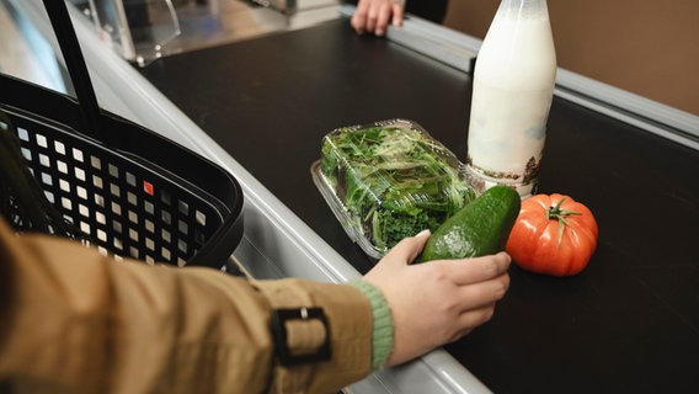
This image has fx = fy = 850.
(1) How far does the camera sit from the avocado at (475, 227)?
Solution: The avocado at (475, 227) sits about 75.9cm away.
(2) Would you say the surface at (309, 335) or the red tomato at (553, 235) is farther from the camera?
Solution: The red tomato at (553, 235), it's more distant.
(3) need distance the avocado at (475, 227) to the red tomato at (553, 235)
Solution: ~10.5cm
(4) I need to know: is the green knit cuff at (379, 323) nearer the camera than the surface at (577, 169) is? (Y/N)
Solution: Y.
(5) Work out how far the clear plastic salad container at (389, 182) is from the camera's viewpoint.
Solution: Its depth is about 81.7cm.
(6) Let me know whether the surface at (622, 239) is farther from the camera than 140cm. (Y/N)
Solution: N.
